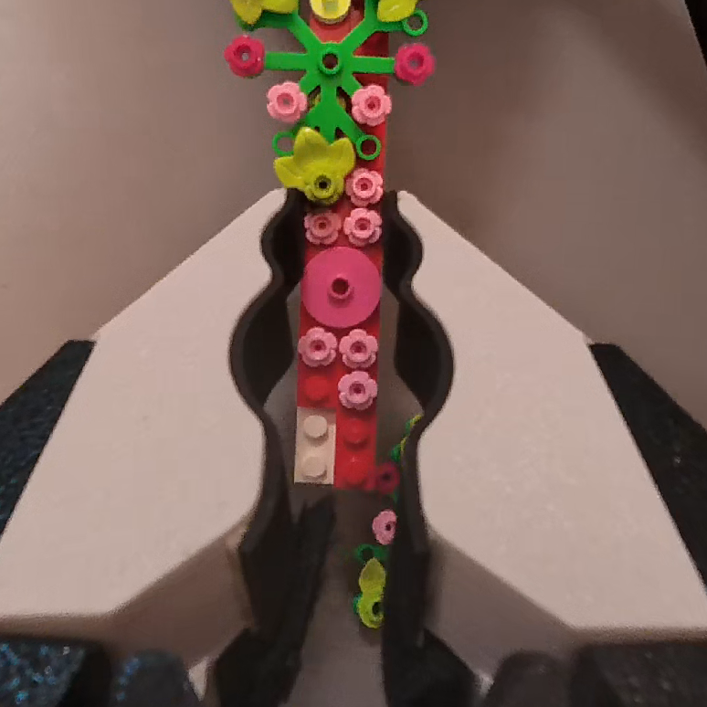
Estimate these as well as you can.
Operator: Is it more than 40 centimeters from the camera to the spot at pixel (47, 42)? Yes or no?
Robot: No.
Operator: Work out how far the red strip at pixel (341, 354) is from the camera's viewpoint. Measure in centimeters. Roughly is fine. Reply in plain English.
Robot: The depth of the red strip at pixel (341, 354) is 14 centimeters.
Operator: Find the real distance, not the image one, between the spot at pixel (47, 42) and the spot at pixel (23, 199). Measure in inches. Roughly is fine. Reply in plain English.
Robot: The vector from the spot at pixel (47, 42) to the spot at pixel (23, 199) has a length of 2 inches.
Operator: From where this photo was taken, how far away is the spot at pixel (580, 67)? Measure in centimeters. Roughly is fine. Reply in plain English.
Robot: The spot at pixel (580, 67) is at a depth of 24 centimeters.
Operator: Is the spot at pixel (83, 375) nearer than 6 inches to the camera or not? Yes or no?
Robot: Yes.
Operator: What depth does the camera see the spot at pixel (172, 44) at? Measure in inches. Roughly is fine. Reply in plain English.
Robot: In camera coordinates, the spot at pixel (172, 44) has a depth of 8 inches.
